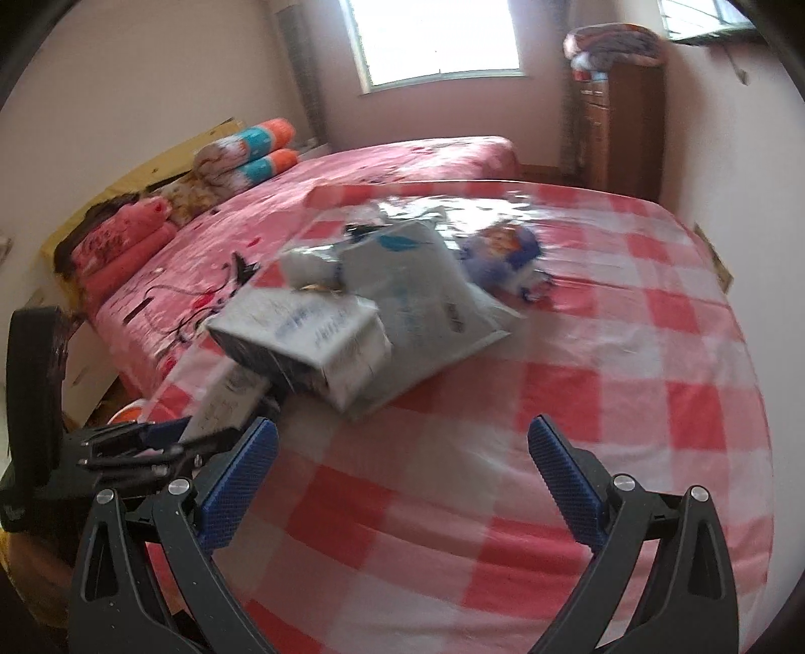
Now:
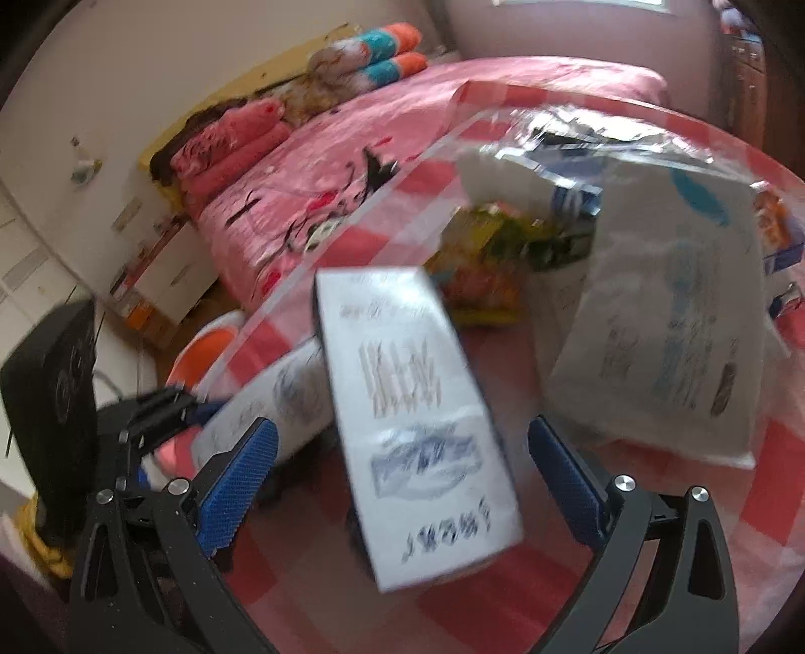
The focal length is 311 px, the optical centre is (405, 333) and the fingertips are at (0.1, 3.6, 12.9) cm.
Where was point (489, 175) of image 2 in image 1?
[299, 266]
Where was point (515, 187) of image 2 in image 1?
[315, 271]
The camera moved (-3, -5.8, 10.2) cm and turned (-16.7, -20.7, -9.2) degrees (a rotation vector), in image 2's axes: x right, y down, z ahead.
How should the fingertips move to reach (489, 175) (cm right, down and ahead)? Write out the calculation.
In image 1: (299, 266)
Lens distortion: too large to triangulate
Estimated depth ≈ 15.3 cm
Right of the camera ≈ 4.7 cm
Down from the camera ≈ -8.8 cm
From the fingertips = (right, down, depth) − fingertips = (4.7, -8.8, 15.3) − (0.1, 3.6, 12.9) = (4.6, -12.4, 2.4) cm
Between the fingers? no
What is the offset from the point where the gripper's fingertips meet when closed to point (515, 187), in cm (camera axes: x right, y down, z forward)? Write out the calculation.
In image 1: (315, 271)
Lens distortion: too large to triangulate
Estimated depth ≈ 14.6 cm
Right of the camera ≈ 5.9 cm
Down from the camera ≈ -7.8 cm
From the fingertips = (right, down, depth) − fingertips = (5.9, -7.8, 14.6) − (0.1, 3.6, 12.9) = (5.8, -11.4, 1.7) cm
Between the fingers? no
